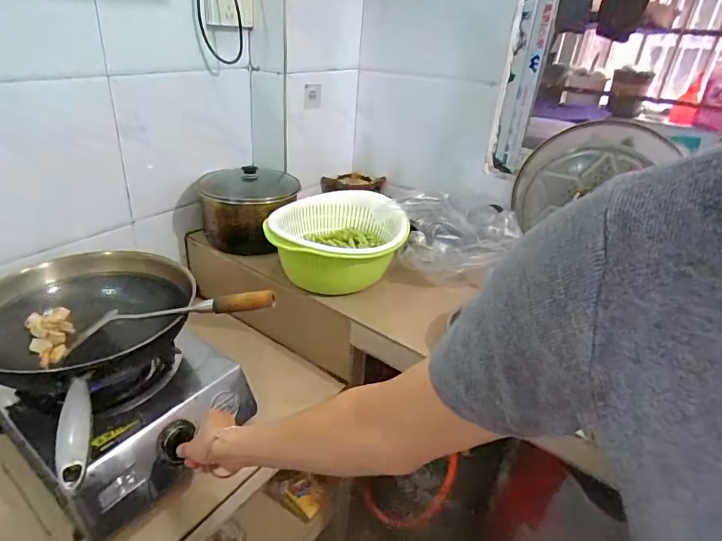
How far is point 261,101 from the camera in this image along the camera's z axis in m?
1.050

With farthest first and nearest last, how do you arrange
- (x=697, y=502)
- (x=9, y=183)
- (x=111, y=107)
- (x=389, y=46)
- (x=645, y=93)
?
(x=645, y=93) → (x=389, y=46) → (x=111, y=107) → (x=9, y=183) → (x=697, y=502)

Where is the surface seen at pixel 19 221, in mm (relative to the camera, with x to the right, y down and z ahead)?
(-614, -89, 758)

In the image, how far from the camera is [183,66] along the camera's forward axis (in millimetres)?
876

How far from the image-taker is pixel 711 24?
176.1 centimetres

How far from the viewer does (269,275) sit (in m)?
0.972

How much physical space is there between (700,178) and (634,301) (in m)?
0.061

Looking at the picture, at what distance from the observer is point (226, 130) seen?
1.051 metres

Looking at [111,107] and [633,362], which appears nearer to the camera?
[633,362]

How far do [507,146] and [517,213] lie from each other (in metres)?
0.194

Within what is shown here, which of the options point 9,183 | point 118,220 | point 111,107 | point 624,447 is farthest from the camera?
point 118,220

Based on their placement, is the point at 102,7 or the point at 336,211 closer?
the point at 102,7

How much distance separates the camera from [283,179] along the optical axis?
1.016m

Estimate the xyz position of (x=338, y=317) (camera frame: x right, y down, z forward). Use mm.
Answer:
(-44, 84, 824)

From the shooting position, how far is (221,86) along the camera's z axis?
96.9 centimetres

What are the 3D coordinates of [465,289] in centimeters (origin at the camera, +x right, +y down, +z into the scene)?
(21.7, 3.6, 96.2)

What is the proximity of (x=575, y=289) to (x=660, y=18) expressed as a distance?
2.107 meters

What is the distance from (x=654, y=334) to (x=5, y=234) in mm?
937

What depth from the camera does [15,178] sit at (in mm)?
723

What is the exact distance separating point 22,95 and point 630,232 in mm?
851

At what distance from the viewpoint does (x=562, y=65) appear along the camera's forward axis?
6.173 ft

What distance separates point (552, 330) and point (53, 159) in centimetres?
86.3

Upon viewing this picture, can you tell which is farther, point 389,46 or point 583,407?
point 389,46
